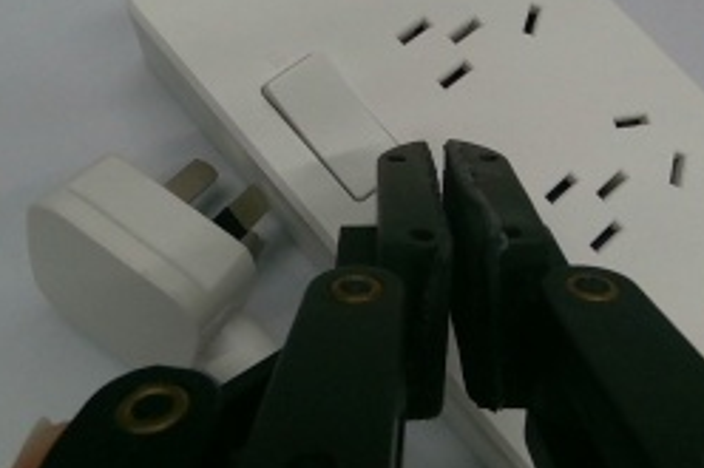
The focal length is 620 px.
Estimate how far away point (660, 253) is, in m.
0.120
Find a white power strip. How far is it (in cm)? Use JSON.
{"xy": [384, 18], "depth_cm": 12.7}
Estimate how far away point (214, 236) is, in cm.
10.2
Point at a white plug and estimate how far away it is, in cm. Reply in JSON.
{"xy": [140, 268], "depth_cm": 9.3}
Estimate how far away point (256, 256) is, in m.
0.131
